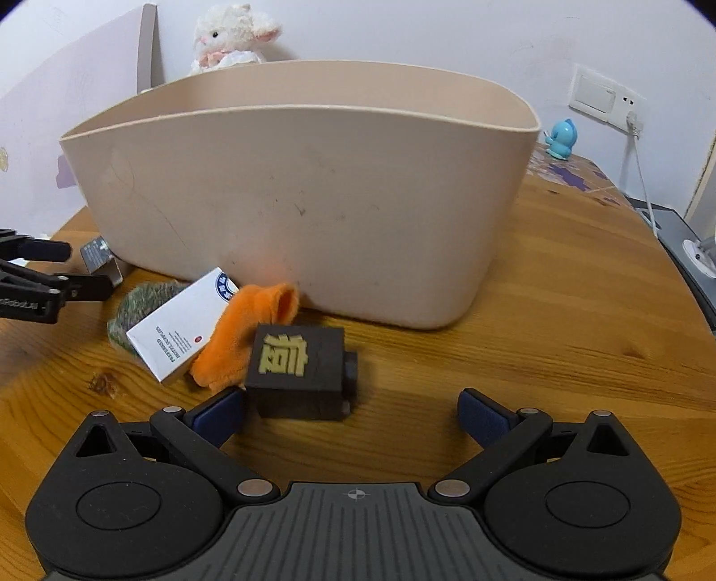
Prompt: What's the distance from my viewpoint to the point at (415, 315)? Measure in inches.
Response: 6.4 inches.

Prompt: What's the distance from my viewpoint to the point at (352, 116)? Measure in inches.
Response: 3.6 inches.

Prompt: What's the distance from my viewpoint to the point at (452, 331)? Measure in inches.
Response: 7.2 inches.

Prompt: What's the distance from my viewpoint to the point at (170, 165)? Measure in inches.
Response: 4.6 inches.

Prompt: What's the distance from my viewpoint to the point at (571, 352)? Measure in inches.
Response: 6.8 inches.

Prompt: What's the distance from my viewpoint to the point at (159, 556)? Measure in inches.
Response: 1.3 inches.

